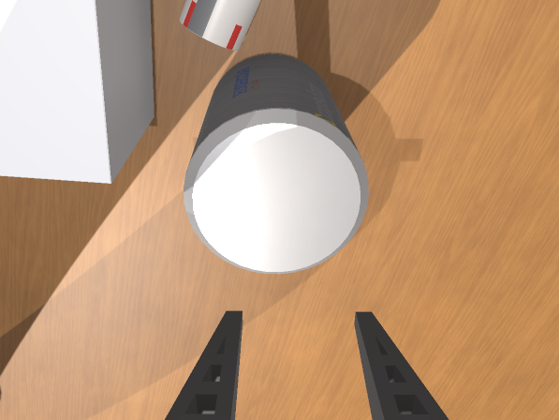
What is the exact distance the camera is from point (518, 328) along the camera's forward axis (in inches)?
14.60

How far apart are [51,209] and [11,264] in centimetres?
5.7

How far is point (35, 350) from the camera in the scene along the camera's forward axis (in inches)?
14.35

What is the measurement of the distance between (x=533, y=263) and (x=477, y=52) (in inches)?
6.47

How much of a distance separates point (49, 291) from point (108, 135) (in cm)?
19.8

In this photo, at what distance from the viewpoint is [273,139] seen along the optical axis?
0.172m

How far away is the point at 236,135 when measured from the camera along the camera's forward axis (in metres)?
0.171

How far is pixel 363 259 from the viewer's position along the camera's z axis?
333 millimetres

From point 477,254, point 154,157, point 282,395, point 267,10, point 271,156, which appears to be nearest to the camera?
point 271,156

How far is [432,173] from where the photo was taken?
0.303m

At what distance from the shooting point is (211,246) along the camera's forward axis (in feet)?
0.636

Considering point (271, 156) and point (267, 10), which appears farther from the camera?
point (267, 10)

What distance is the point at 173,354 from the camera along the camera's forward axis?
0.372m

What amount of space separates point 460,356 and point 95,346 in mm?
293

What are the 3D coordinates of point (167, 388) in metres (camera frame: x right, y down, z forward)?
(-0.094, 0.149, 0.390)

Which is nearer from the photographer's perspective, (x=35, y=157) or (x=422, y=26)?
(x=35, y=157)

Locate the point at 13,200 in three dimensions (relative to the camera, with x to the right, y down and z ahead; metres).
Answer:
(-0.171, -0.006, 0.302)
